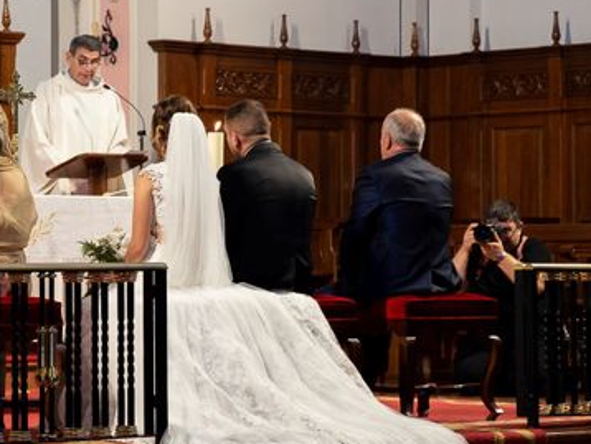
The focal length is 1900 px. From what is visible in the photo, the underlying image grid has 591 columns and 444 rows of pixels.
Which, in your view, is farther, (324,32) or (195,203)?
(324,32)

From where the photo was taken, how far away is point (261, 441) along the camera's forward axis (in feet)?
23.4

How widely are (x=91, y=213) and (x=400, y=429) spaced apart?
292 centimetres

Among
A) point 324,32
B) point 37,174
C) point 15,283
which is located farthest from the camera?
point 324,32

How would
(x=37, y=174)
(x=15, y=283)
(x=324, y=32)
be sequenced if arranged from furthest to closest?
(x=324, y=32) → (x=37, y=174) → (x=15, y=283)

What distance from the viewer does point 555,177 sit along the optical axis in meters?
13.2

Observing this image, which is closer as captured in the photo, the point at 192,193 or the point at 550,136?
the point at 192,193

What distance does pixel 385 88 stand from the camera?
1395cm

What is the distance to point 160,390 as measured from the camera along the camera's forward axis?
721cm

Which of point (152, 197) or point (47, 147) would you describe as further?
point (47, 147)

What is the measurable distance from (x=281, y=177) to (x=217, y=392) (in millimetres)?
1032

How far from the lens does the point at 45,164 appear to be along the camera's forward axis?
1159cm

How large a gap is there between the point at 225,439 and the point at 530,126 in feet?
22.0

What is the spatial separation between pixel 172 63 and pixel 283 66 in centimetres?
88

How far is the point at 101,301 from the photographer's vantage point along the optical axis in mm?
7348

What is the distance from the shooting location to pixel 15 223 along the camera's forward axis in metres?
7.86

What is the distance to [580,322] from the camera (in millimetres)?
8693

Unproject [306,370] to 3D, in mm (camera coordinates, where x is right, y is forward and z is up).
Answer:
(43, 7655, -599)

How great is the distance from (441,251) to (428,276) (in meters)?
0.16

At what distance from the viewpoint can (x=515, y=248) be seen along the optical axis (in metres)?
9.59

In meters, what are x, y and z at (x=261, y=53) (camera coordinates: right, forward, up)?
(-0.24, 13.31, 1.17)

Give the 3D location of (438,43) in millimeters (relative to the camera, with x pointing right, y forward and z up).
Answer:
(1062, 14180, 1326)

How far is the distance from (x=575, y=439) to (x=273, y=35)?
6078 millimetres
